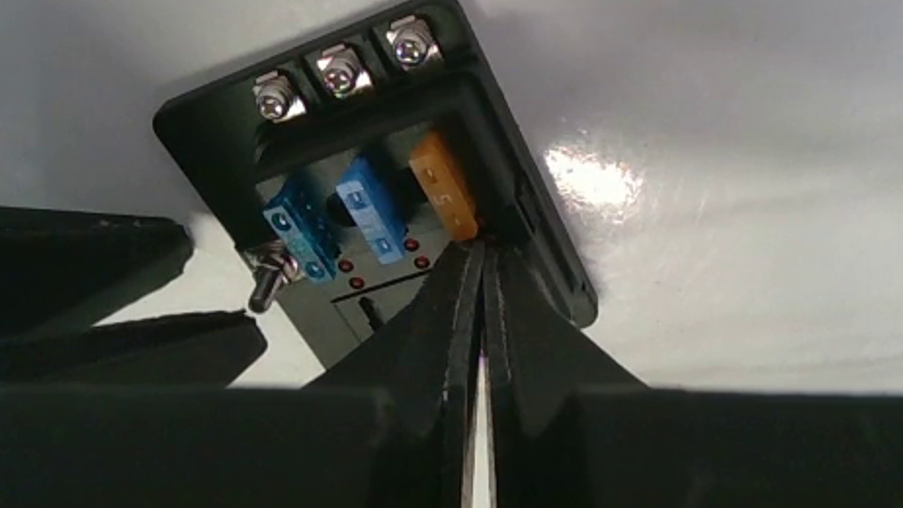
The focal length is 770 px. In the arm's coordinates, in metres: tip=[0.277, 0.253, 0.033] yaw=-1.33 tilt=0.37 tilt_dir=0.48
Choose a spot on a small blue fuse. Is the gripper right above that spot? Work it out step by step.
Small blue fuse: pixel (366, 200)
Where the gripper would land: (480, 195)
Error right in the picture ≈ -0.018 m
Error up in the picture ≈ 0.016 m
Picture right, in the arm's axes = (cos(yaw), sin(yaw)) = (cos(-1.33), sin(-1.33)) = (0.238, -0.971)
Picture up, in the arm's axes = (-sin(yaw), cos(yaw)) = (0.971, 0.238)
Move = error right × picture right + error up × picture up = -0.018 × (0.238, -0.971) + 0.016 × (0.971, 0.238) = (0.011, 0.021) m
Goal = tip + move = (0.277, 0.253) + (0.011, 0.021) = (0.288, 0.274) m
Length of the move = √(0.011² + 0.021²) = 0.024 m
Lined up (within 0.02 m)? 0.024 ≥ 0.02, so no
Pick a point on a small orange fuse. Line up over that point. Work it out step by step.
Small orange fuse: pixel (432, 163)
Where the gripper would land: (480, 195)
Error right in the picture ≈ -0.005 m
Error up in the picture ≈ 0.023 m
Picture right, in the arm's axes = (cos(yaw), sin(yaw)) = (cos(-1.33), sin(-1.33)) = (0.238, -0.971)
Picture up, in the arm's axes = (-sin(yaw), cos(yaw)) = (0.971, 0.238)
Move = error right × picture right + error up × picture up = -0.005 × (0.238, -0.971) + 0.023 × (0.971, 0.238) = (0.021, 0.010) m
Goal = tip + move = (0.277, 0.253) + (0.021, 0.010) = (0.298, 0.263) m
Length of the move = √(0.021² + 0.010²) = 0.023 m
Lined up before moving (within 0.02 m)? 0.023 ≥ 0.02, so no
